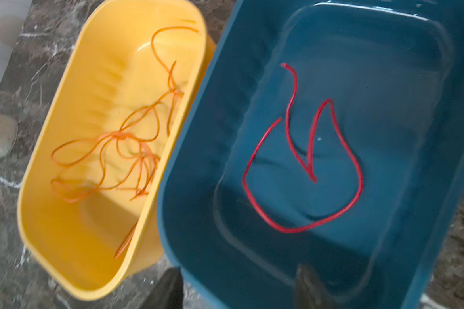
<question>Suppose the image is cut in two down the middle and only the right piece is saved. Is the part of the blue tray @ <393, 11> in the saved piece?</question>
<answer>yes</answer>
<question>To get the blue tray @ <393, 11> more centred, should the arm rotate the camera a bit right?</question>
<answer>yes</answer>
